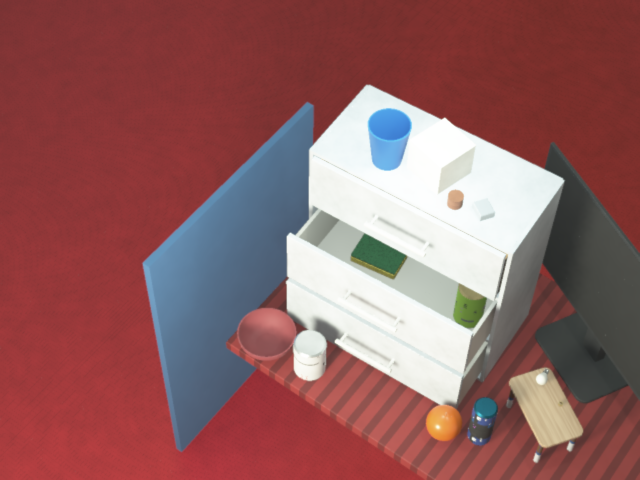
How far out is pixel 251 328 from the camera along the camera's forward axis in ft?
9.489

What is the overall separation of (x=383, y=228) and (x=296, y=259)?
227mm

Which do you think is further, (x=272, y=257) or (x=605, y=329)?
(x=272, y=257)

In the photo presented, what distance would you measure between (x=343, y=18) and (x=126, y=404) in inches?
71.80

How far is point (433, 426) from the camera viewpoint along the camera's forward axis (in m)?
2.695

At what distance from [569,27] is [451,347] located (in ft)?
8.056

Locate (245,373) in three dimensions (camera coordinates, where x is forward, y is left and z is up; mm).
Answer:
(3726, 228, -408)

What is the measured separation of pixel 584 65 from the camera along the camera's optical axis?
15.031ft

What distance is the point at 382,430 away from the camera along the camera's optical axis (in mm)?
2753

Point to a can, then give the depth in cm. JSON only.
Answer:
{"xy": [309, 355], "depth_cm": 274.0}

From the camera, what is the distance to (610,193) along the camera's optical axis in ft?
13.831

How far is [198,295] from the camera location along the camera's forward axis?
3.156 m

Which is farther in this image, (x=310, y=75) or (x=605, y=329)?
(x=310, y=75)

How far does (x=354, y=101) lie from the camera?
104.70 inches

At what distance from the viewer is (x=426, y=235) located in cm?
252.6

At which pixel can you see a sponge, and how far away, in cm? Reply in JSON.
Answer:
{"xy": [378, 256], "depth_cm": 278.8}

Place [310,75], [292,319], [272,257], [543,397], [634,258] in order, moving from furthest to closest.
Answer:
[310,75] → [272,257] → [292,319] → [543,397] → [634,258]

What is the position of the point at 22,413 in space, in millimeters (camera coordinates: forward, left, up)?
(3684, 898, -524)

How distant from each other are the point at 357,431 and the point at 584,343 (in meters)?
0.580
